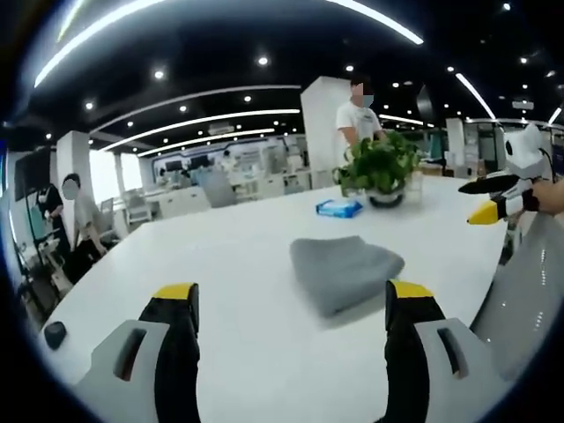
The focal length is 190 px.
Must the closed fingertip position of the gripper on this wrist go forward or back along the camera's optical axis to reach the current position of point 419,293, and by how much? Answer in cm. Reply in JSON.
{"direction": "back", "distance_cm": 4.6}

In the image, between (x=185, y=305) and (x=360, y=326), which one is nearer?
(x=185, y=305)

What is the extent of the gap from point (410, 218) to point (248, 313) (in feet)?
1.925

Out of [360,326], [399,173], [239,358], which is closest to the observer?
[239,358]

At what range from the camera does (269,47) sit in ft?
7.775

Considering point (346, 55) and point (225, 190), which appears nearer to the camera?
point (225, 190)

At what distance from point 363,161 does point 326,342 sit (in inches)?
25.90

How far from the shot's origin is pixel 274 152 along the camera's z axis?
376.8cm

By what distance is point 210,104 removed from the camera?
3.962 metres

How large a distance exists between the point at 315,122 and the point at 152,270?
4149 mm

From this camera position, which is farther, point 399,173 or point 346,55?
point 346,55

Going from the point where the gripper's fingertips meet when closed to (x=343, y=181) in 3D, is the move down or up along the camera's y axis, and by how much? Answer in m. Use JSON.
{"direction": "up", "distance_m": 0.152}

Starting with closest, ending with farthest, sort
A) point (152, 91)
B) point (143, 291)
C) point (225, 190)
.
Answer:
point (143, 291) < point (225, 190) < point (152, 91)

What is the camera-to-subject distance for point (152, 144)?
180.76 inches

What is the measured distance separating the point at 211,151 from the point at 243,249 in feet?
17.938

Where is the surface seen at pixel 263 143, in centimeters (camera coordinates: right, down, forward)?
(-74.6, -185.2, 536.9)

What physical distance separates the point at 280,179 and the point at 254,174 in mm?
657

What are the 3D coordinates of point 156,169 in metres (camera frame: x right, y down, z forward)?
(-4.248, -1.135, 4.832)

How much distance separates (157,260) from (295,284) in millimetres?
446

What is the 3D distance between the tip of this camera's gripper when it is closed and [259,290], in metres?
0.237

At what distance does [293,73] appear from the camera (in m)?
3.358

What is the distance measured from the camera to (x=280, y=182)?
3003 mm

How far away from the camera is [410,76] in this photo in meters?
3.156

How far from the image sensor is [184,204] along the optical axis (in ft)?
8.016

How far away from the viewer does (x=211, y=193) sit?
1.686m

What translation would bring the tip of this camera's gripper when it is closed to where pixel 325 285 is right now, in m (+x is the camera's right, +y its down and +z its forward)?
(0.058, 0.072, 0.137)

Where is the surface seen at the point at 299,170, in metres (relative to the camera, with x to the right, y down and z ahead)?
(0.194, -0.646, 3.464)
